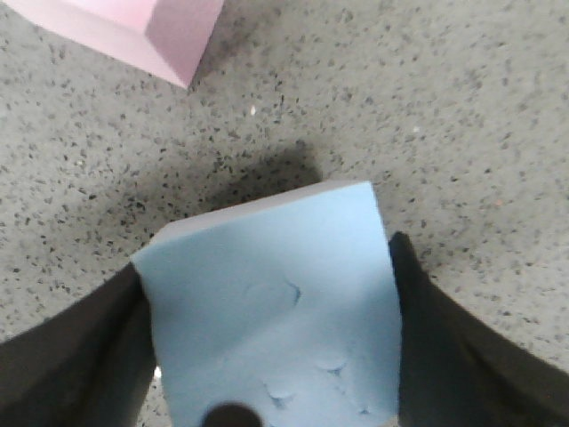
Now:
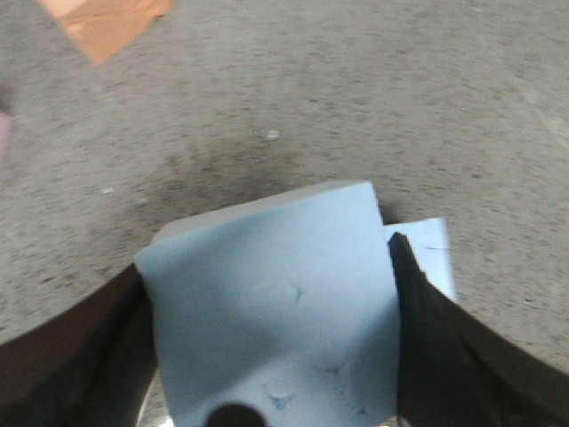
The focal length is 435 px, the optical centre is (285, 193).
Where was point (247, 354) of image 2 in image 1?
moved
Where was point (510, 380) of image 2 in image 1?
on the gripper
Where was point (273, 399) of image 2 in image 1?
moved
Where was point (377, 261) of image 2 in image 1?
moved
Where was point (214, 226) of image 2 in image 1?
moved
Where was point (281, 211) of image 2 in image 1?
moved
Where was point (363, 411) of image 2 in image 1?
moved
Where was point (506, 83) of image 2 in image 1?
out of view
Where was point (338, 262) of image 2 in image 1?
moved
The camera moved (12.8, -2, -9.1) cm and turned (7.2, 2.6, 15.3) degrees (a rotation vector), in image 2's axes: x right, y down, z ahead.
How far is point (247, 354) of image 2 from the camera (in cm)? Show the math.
Match in image 1: it moved, so can't triangulate
Depth by eye ≈ 9.9 cm
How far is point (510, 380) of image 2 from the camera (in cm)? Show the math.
Match in image 1: it moves with the camera, so can't triangulate
Depth by eye ≈ 6.8 cm
